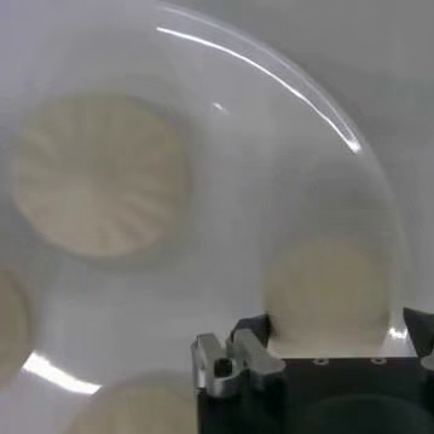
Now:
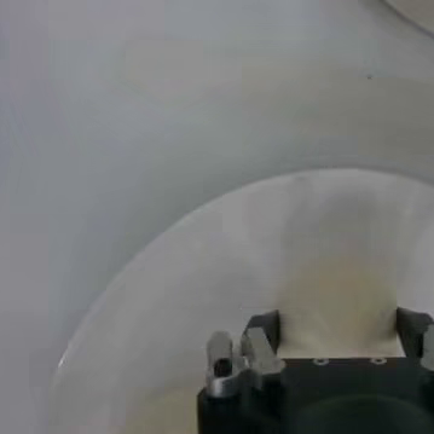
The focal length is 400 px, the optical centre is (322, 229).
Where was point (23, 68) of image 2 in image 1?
out of view
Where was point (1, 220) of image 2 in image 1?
out of view
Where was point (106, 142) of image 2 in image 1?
out of view
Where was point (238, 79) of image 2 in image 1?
out of view
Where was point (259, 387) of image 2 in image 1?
on the gripper
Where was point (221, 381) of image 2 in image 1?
on the gripper
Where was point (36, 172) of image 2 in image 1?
out of view
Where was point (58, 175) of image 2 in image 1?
out of view
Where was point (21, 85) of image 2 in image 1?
out of view
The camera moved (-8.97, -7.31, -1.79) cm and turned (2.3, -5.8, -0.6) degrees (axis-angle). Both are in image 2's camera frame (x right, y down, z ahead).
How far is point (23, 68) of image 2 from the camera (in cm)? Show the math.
In image 1: out of view, so can't triangulate
Estimated depth ≈ 21.4 cm
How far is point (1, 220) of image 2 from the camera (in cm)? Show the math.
In image 1: out of view, so can't triangulate
Estimated depth ≈ 21.1 cm
